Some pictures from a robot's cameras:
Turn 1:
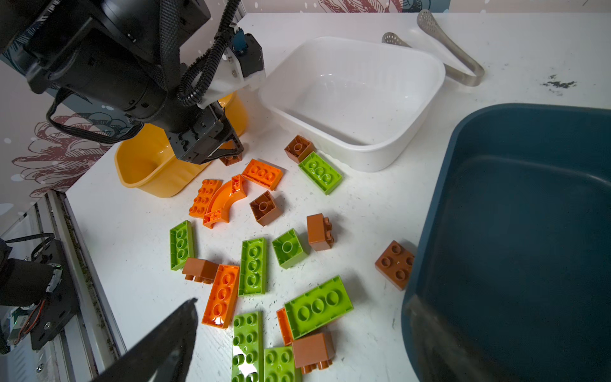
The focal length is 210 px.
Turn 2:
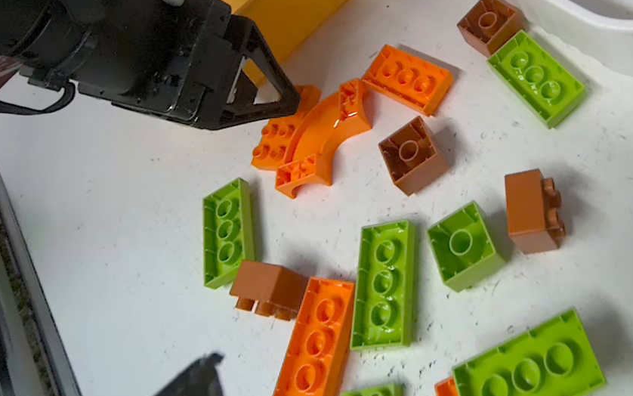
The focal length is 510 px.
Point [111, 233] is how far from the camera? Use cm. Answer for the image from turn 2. 48.2 centimeters
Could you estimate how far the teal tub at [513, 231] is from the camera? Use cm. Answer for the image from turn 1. 20.6 centimeters
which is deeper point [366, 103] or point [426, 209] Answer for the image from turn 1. Point [366, 103]
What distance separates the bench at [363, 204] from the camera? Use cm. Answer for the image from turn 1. 27.2 centimeters
